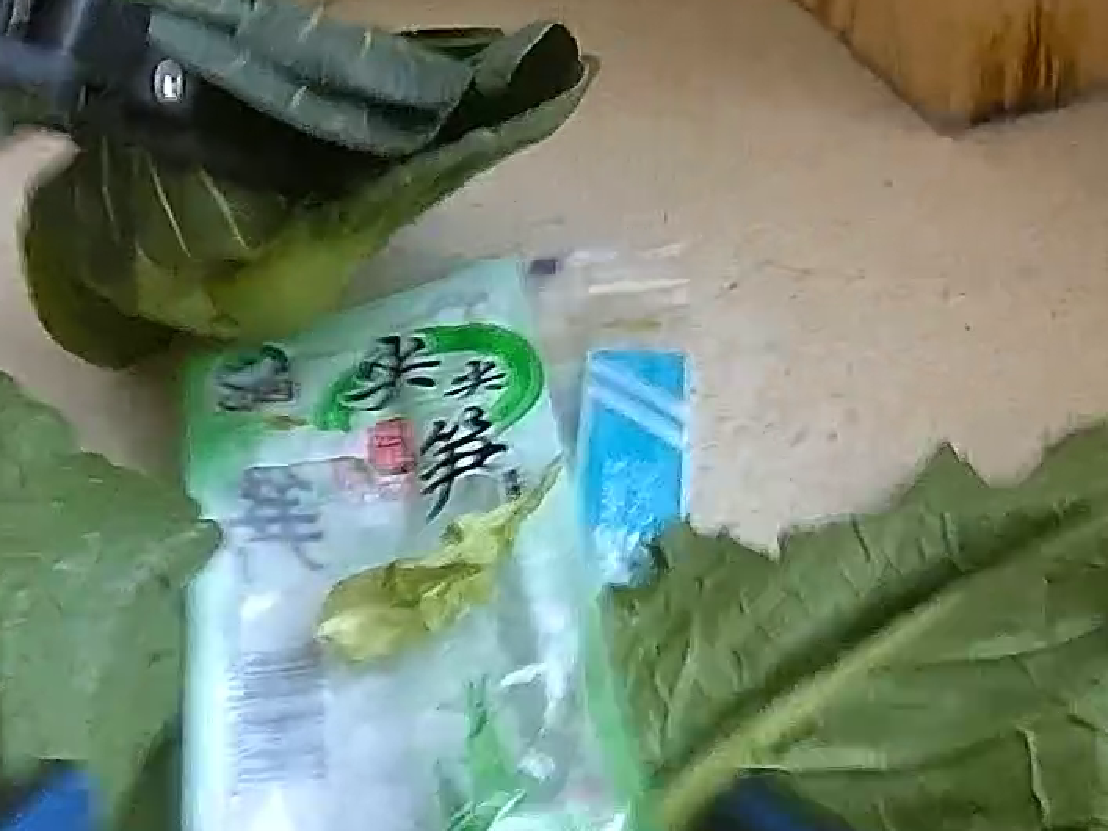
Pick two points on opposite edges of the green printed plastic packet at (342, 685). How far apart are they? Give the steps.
Actual size ≈ 6.4 cm
Endpoints: (189, 688), (612, 682)
Size in the image = sqrt((612 - 189)^2 + (688 - 682)^2) = 423 px
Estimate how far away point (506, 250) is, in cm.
26.4
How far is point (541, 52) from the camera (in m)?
0.183
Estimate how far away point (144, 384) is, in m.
0.260
